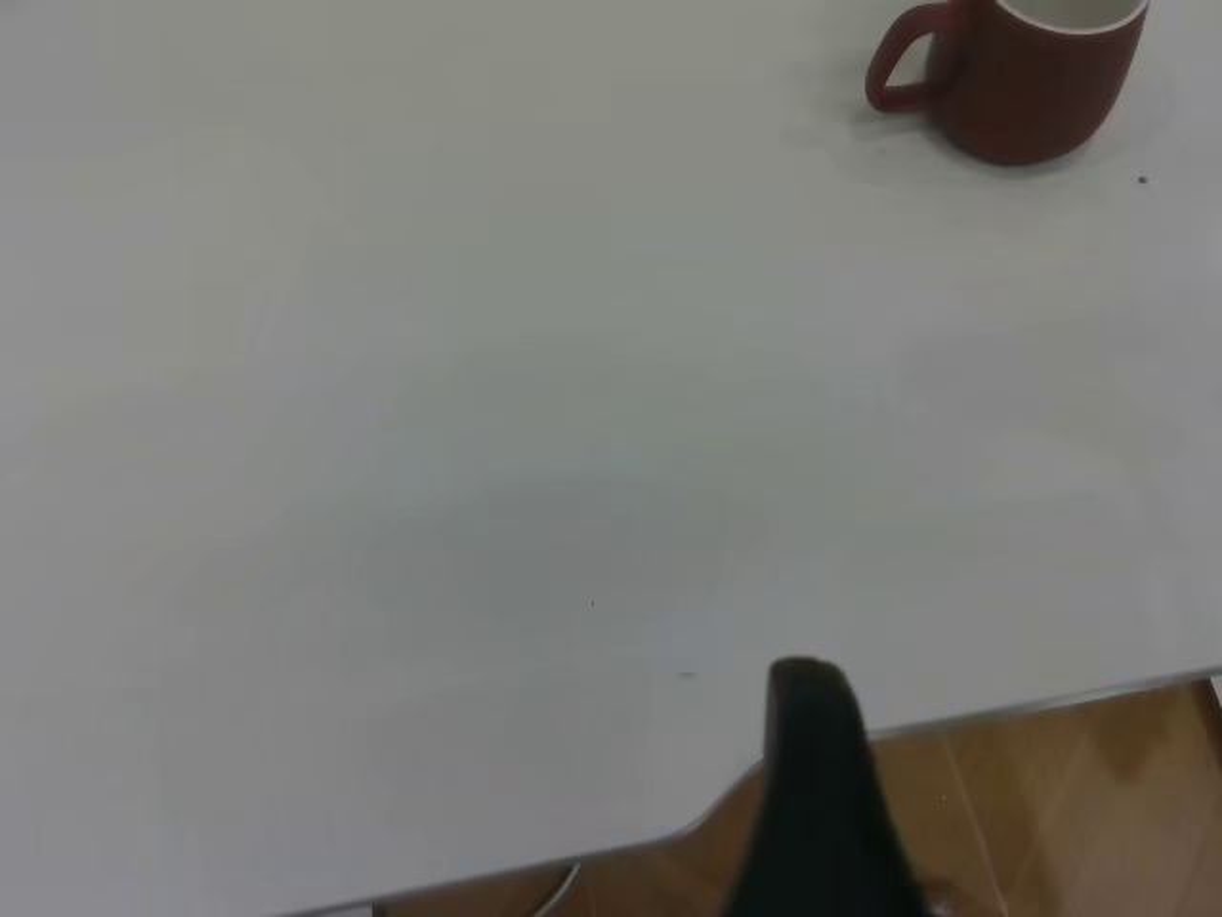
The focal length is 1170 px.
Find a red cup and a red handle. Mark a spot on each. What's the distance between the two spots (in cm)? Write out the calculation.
Red cup: at (1024, 75), depth ≈ 54.1 cm
Red handle: at (884, 96), depth ≈ 59.4 cm
Difference in the image plane ≈ 5.2 cm
Depth difference = 59.4 − 54.1 = 5.3 cm
Distance = √(difference in the image plane² + depth difference²) = √(5.2² + 5.3²) = 7.4 cm
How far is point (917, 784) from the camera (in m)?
1.404
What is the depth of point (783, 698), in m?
0.116
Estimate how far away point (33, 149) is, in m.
0.597
